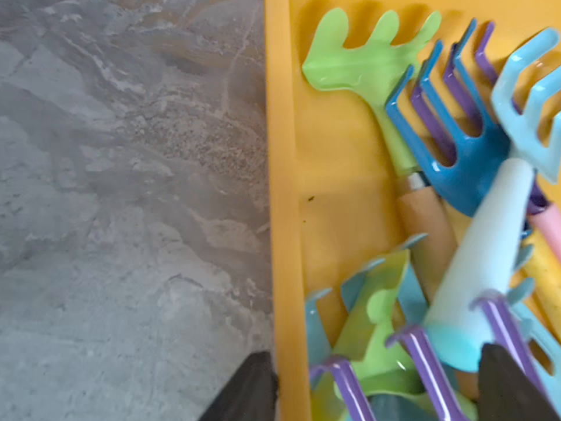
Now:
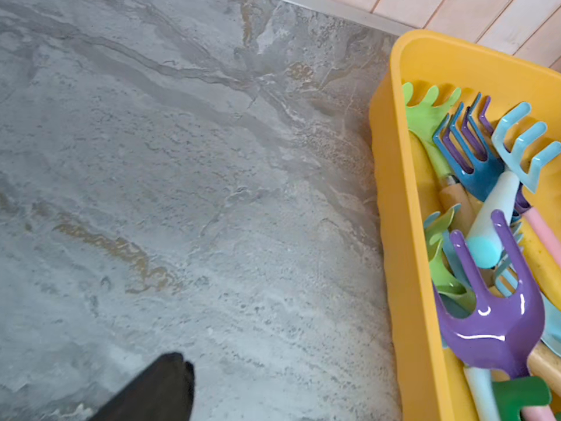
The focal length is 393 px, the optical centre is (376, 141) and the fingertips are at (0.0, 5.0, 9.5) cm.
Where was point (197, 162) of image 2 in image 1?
out of view
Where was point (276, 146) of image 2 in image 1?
[75, 147]
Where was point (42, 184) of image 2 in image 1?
out of view
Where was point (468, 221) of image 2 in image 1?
[442, 259]
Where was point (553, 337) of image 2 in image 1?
out of view
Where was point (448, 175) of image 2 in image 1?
[412, 172]
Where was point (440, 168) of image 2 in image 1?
[400, 158]
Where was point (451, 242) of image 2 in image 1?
[399, 332]
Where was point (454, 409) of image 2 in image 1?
out of view
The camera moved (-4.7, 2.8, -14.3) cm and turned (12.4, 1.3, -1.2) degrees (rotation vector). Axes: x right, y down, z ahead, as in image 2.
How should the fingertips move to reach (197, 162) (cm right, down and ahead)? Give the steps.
Same point in image 1: out of view, so can't triangulate
Estimated depth ≈ 25.8 cm
Right of the camera = (x − centre x) × depth / focal length = (197 − 376) × 25.8 / 393 = -11.8 cm
Down from the camera = (y − centre y) × depth / focal length = (162 − 141) × 25.8 / 393 = 1.4 cm
Offset = (right, down, depth) − fingertips = (-11.8, 1.4, 25.8) − (0.0, 5.0, 9.5) = (-11.8, -3.6, 16.3) cm
Would closing now pinch that exact spot? no
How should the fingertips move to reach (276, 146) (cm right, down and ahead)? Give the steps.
Same point in image 1: (75, 147)
Lens distortion: small
With the camera's turn undone = (75, 147) rotated by (-12.4, -1.3, 1.2) degrees = (52, 228)
Parallax in x = 52 − 276 = -224 px
Pixels from centre = 52 − 376 = -324 px
Depth = (focal length × move right − pixels from centre × move ahead) / parallax = (393 × (-4.7) − (-324) × (-14.3)) / (-224) = (-1847.1 − 4633.2) / (-224) = -6480.3 / (-224) = 28.9 cm
Right of the camera = (x − centre x) × depth / focal length = (276 − 376) × 28.9 / 393 = -7.4 cm
Down from the camera = (y − centre y) × depth / focal length = (146 − 141) × 28.9 / 393 = 0.4 cm
Offset = (right, down, depth) − fingertips = (-7.4, 0.4, 28.9) − (0.0, 5.0, 9.5) = (-7.4, -4.6, 19.4) cm
Would closing now pinch that exact spot? no
